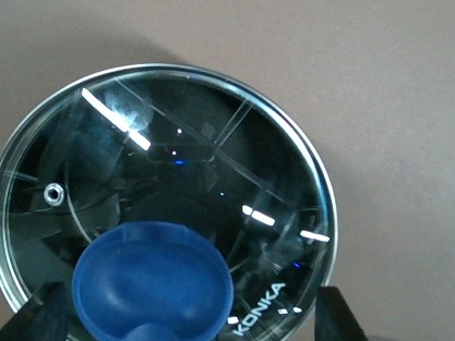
1. Estimate how far the blue knob at x=152, y=289 sits to the left or right of the gripper tips. Tell me briefly.
I'd say 1.5 centimetres to the left.
